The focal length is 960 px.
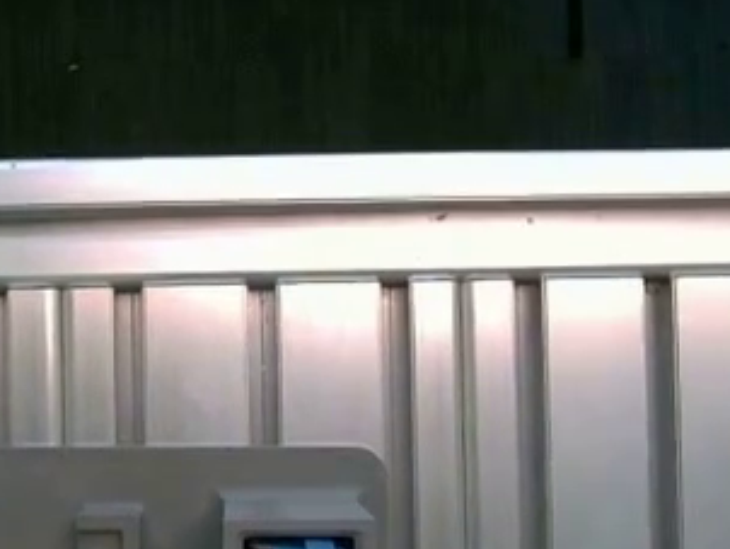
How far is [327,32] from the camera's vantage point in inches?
44.86

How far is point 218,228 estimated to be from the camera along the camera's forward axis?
0.928 feet

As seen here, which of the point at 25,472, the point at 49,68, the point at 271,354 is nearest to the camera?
the point at 25,472

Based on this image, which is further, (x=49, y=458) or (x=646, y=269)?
(x=646, y=269)

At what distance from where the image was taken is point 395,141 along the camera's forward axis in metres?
1.139

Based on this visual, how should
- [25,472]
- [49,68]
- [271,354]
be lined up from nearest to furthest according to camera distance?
[25,472] → [271,354] → [49,68]

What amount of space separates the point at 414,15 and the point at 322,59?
120mm

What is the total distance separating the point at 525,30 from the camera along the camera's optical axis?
1.174 m

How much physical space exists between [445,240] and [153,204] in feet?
0.287

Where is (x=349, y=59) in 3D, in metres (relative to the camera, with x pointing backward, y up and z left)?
(-1.140, 0.248, 0.021)

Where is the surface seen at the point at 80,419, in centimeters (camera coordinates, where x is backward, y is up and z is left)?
(-27.1, -4.2, 8.3)

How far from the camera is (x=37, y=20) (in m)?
1.095

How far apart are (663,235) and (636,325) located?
2.8 cm

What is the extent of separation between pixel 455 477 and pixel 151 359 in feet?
0.317

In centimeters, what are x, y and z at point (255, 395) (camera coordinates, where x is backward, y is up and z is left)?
(-27.9, -3.6, 3.3)

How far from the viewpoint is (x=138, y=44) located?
1108mm

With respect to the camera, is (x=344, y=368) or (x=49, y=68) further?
(x=49, y=68)

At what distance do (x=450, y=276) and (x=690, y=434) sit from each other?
0.086 m

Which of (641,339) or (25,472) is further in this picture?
(641,339)

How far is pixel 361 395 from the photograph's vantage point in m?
0.283

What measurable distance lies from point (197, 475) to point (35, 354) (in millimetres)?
60

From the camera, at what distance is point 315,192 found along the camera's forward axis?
287 mm

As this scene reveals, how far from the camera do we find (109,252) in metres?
0.278
